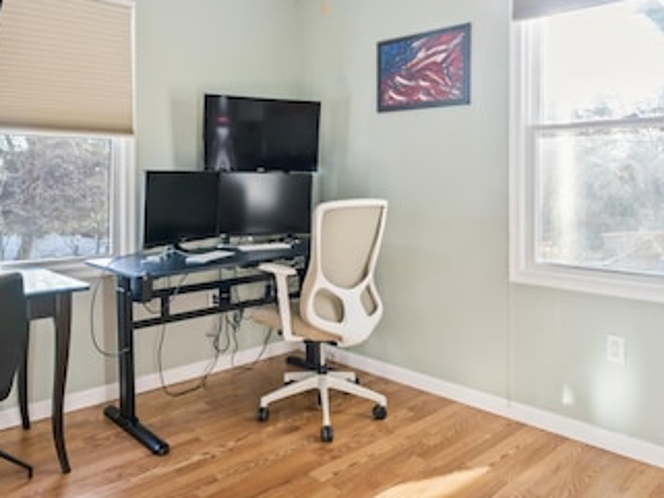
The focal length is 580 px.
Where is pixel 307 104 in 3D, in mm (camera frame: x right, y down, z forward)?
(-169, -939, 3670)

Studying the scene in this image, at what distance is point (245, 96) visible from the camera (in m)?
3.71

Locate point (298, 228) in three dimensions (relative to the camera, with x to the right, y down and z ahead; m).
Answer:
(-0.22, -0.14, 3.65)

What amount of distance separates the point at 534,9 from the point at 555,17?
0.35ft

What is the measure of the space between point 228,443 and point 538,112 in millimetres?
2193

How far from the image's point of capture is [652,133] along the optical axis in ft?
8.60

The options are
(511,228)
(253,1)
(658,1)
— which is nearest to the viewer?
(658,1)

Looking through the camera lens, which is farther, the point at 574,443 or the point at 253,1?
the point at 253,1

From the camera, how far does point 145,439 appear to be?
2753 millimetres

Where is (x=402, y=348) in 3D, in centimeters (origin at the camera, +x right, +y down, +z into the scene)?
(40, 57, 364)

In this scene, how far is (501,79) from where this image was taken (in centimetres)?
301

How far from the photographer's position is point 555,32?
2.86 meters

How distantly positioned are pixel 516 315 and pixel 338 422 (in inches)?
41.4

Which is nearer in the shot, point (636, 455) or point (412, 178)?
point (636, 455)

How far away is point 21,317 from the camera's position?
2084 mm

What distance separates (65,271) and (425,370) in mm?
2086

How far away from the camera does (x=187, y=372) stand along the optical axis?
3.59 m

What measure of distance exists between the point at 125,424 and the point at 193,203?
119 cm

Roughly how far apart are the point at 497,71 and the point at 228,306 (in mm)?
1944

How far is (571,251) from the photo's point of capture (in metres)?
2.94

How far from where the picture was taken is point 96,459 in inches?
103

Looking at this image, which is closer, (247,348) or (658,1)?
(658,1)

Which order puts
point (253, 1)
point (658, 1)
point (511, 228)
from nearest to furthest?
point (658, 1) → point (511, 228) → point (253, 1)
